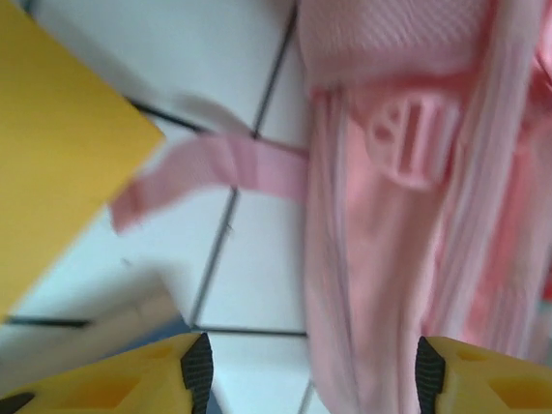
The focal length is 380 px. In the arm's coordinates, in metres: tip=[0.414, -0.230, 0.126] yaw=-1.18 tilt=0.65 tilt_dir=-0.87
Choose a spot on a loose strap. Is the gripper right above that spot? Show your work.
Loose strap: pixel (213, 169)
Spot straight below the gripper: (171, 235)
Offset right in the picture ≈ 0.022 m
Offset up in the picture ≈ 0.029 m
Picture right, in the arm's axes = (cos(yaw), sin(yaw)) = (cos(-1.18), sin(-1.18)) = (0.381, -0.925)
Picture up, in the arm's axes = (-sin(yaw), cos(yaw)) = (0.925, 0.381)
Move = offset right × picture right + offset up × picture up = 0.022 × (0.381, -0.925) + 0.029 × (0.925, 0.381) = (0.035, -0.009) m
Goal = tip + move = (0.414, -0.230) + (0.035, -0.009) = (0.449, -0.239) m
Length of the move = √(0.035² + (-0.009)²) = 0.036 m
Lined up (within 0.02 m)? 0.036 ≥ 0.02, so no
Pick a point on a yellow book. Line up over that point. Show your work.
Yellow book: pixel (58, 145)
Spot straight below the gripper: (171, 235)
Offset right in the picture ≈ -0.041 m
Offset up in the picture ≈ 0.046 m
Picture right, in the arm's axes = (cos(yaw), sin(yaw)) = (cos(-1.18), sin(-1.18)) = (0.381, -0.925)
Picture up, in the arm's axes = (-sin(yaw), cos(yaw)) = (0.925, 0.381)
Move = offset right × picture right + offset up × picture up = -0.041 × (0.381, -0.925) + 0.046 × (0.925, 0.381) = (0.027, 0.055) m
Goal = tip + move = (0.414, -0.230) + (0.027, 0.055) = (0.441, -0.175) m
Length of the move = √(0.027² + 0.055²) = 0.061 m
Lined up to begin with (within 0.02 m)? 0.061 ≥ 0.02, so no
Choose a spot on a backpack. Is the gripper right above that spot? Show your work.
Backpack: pixel (387, 271)
Spot straight below the gripper: (171, 235)
Offset right in the picture ≈ 0.072 m
Offset up in the picture ≈ -0.012 m
Picture right, in the arm's axes = (cos(yaw), sin(yaw)) = (cos(-1.18), sin(-1.18)) = (0.381, -0.925)
Picture up, in the arm's axes = (-sin(yaw), cos(yaw)) = (0.925, 0.381)
Move = offset right × picture right + offset up × picture up = 0.072 × (0.381, -0.925) + (-0.012) × (0.925, 0.381) = (0.016, -0.071) m
Goal = tip + move = (0.414, -0.230) + (0.016, -0.071) = (0.430, -0.301) m
Length of the move = √(0.016² + (-0.071)²) = 0.073 m
Lined up (within 0.02 m)? 0.073 ≥ 0.02, so no
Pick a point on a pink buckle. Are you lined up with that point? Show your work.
Pink buckle: pixel (410, 140)
Spot straight below the gripper: (171, 235)
Offset right in the picture ≈ 0.059 m
Offset up in the picture ≈ 0.047 m
Picture right, in the arm's axes = (cos(yaw), sin(yaw)) = (cos(-1.18), sin(-1.18)) = (0.381, -0.925)
Picture up, in the arm's axes = (-sin(yaw), cos(yaw)) = (0.925, 0.381)
Move = offset right × picture right + offset up × picture up = 0.059 × (0.381, -0.925) + 0.047 × (0.925, 0.381) = (0.066, -0.037) m
Goal = tip + move = (0.414, -0.230) + (0.066, -0.037) = (0.480, -0.267) m
Length of the move = √(0.066² + (-0.037)²) = 0.076 m
Lined up (within 0.02 m)? 0.076 ≥ 0.02, so no
